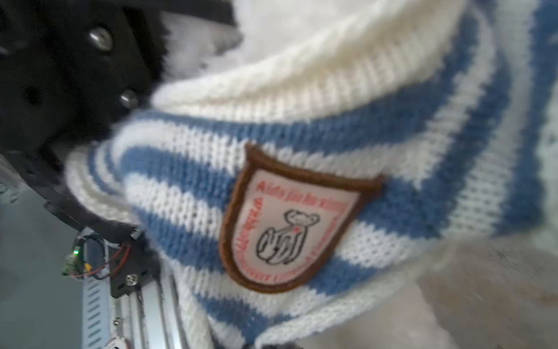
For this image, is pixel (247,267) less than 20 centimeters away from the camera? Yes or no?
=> yes
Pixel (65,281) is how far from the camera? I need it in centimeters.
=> 40.3 centimeters
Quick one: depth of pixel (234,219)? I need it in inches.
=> 2.9 inches
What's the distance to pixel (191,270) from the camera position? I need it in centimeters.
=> 7.8 centimeters
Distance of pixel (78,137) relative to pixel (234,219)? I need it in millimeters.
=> 84 millimeters
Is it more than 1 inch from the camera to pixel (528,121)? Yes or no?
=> yes
